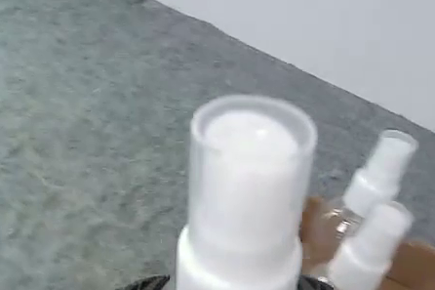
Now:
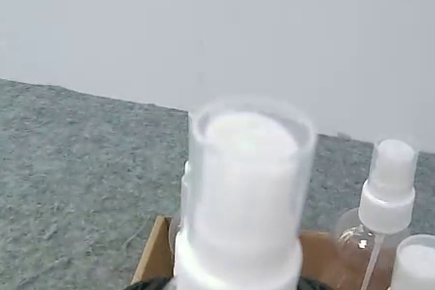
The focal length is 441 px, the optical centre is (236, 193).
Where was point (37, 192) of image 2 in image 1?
[181, 129]
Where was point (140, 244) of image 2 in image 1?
hidden
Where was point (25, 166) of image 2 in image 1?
[173, 100]
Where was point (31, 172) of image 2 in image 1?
[178, 107]
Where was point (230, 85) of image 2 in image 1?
[377, 66]
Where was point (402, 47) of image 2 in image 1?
out of view
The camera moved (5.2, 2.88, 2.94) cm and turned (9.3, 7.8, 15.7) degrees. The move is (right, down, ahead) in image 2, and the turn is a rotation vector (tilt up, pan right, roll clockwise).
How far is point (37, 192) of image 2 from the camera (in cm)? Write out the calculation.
Match in image 1: (181, 129)
Lens distortion: small
Corrected for the turn = (181, 129) rotated by (-9.3, -7.8, -15.7) degrees = (114, 225)
Parallax in x = 114 - 37 = 77 px
Pixels from centre = 114 - 236 = -122 px
Depth = (focal length · move right - pixels from centre · move ahead) / parallax = (441 · 5.2 - (-122) · 2.94) / 77 = (2293.2 - (-358.68)) / 77 = 2651.88 / 77 = 34.4 cm
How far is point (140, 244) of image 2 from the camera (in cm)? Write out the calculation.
Match in image 1: hidden, so can't triangulate
Depth by eye ≈ 31.3 cm
